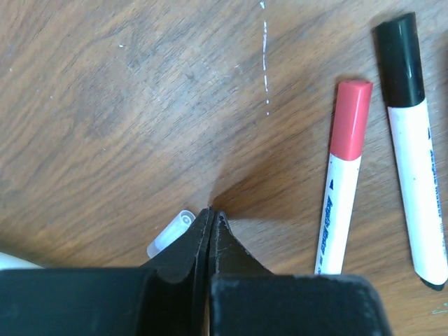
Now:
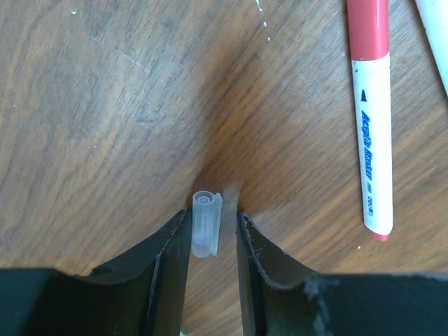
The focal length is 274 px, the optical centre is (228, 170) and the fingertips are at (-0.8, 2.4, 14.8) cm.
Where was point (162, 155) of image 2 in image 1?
[156, 175]
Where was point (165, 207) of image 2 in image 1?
[146, 217]
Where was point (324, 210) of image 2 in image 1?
[281, 265]
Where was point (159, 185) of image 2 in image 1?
[146, 198]
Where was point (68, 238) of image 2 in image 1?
[57, 214]
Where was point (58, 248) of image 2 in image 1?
[45, 220]
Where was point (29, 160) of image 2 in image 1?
[47, 142]
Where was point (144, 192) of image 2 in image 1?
[133, 198]
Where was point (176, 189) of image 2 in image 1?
[160, 205]
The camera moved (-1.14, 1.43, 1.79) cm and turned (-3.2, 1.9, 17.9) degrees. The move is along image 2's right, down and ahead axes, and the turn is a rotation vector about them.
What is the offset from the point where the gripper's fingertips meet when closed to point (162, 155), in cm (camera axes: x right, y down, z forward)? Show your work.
Match in image 1: (156, 175)
Lens distortion: small
Corrected for the turn = (156, 175) rotated by (3.2, -1.9, -17.9) degrees = (149, 183)
Parallax in y = 183 - 155 = 28 px
Pixels from centre = 183 - 170 = 13 px
Depth = (focal length × move down - pixels from centre × move ahead) / parallax = (274 × 1.43 - 13 × 1.79) / 28 = (391.82 - 23.27) / 28 = 368.55 / 28 = 13.2 cm
Right of the camera = (x - centre x) × depth / focal length = (162 - 228) × 13.2 / 274 = -3.2 cm
Down from the camera = (y - centre y) × depth / focal length = (155 - 170) × 13.2 / 274 = -0.7 cm
From the fingertips = (right, down, depth) - fingertips = (-3.2, -0.7, 13.2) - (-0.8, 2.4, 14.8) = (-2.4, -3.1, -1.6) cm
Between the fingers? no
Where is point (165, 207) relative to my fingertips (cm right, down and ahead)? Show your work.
Match in image 1: (146, 217)
Lens distortion: small
Corrected for the turn = (146, 217) rotated by (3.2, -1.9, -17.9) degrees = (153, 226)
Parallax in y = 226 - 207 = 19 px
Pixels from centre = 226 - 170 = 56 px
Depth = (focal length × move down - pixels from centre × move ahead) / parallax = (274 × 1.43 - 56 × 1.79) / 19 = (391.82 - 100.24) / 19 = 291.58 / 19 = 15.3 cm
Right of the camera = (x - centre x) × depth / focal length = (165 - 228) × 15.3 / 274 = -3.5 cm
Down from the camera = (y - centre y) × depth / focal length = (207 - 170) × 15.3 / 274 = 2.1 cm
From the fingertips = (right, down, depth) - fingertips = (-3.5, 2.1, 15.3) - (-0.8, 2.4, 14.8) = (-2.7, -0.3, 0.5) cm
Between the fingers? maybe
